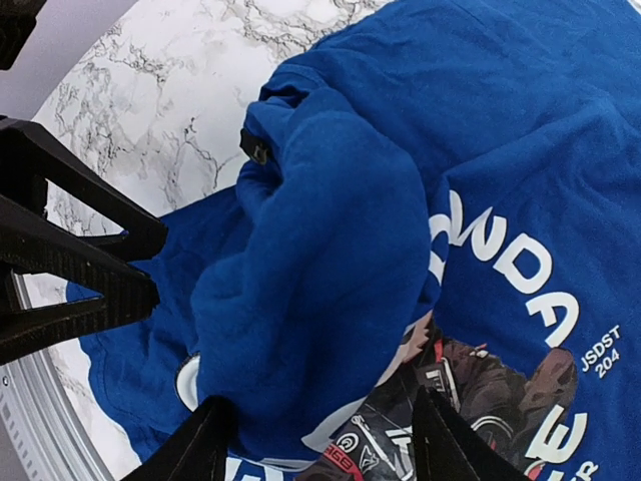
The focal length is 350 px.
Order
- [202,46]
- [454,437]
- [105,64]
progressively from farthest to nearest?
1. [105,64]
2. [202,46]
3. [454,437]

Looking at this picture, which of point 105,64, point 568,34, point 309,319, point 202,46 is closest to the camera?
point 309,319

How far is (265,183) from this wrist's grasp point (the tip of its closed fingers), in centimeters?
10.3

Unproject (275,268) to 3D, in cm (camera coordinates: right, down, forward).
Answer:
(-0.8, 0.7, 7.6)

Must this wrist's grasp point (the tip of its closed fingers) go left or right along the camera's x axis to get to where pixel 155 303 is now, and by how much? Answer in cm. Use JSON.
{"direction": "left", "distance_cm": 5.0}

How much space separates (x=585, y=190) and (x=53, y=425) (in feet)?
1.361

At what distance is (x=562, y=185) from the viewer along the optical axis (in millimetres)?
152

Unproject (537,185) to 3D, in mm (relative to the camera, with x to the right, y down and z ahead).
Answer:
(120, -28, 156)

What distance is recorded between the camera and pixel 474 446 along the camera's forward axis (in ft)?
0.200

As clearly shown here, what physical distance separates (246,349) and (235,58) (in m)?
0.233

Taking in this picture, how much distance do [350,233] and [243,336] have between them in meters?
0.035

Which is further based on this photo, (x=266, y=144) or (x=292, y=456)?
(x=266, y=144)

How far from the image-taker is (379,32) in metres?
0.199

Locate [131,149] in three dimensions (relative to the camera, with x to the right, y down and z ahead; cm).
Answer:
(-14.3, -7.0, 24.2)

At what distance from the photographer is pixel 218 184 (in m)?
0.211

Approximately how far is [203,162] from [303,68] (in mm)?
89

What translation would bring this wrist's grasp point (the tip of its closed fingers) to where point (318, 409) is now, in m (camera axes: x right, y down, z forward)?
(0.001, -0.005, -0.006)

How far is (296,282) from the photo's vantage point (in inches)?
3.15

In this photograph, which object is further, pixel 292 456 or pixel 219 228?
pixel 219 228

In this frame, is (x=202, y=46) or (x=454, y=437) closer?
(x=454, y=437)

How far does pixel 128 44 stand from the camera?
0.948 feet

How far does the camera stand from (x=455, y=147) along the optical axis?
0.174 metres

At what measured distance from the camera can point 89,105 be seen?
0.279m

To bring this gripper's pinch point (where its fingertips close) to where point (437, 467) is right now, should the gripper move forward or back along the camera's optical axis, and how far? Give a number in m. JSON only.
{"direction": "back", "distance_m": 0.020}

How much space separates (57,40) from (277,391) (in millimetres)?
505

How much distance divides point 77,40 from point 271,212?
1.565ft

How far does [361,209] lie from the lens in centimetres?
8.4
